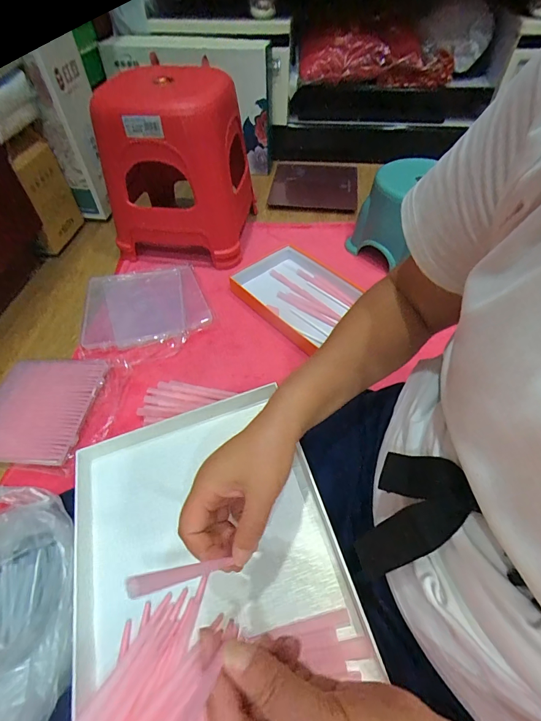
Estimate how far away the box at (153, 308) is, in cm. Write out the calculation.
Opposite edges: (81, 331), (211, 313)
Real size ~ 29.0 cm
Size in the image = sqrt((211 - 81)**2 + (331 - 313)**2) = 131 px
Focal length ~ 360 px
Distance = focal length * real size / size in the image = 360 * 29.0 / 131 = 79.7 cm
